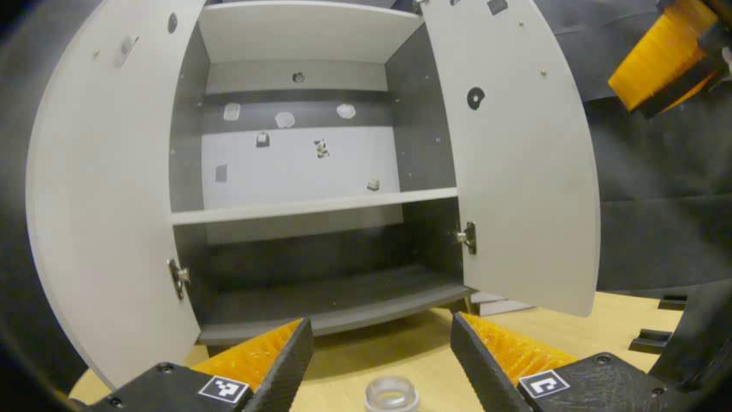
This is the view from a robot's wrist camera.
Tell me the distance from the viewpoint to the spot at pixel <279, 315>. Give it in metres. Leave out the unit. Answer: 0.403
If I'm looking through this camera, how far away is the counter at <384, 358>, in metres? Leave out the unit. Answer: 0.443
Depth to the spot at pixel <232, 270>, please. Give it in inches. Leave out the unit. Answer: 21.4
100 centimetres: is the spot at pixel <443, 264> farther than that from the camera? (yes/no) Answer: no
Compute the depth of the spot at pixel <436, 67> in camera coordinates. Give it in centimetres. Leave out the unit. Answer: 45.1
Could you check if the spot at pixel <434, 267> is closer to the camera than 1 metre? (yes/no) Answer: yes
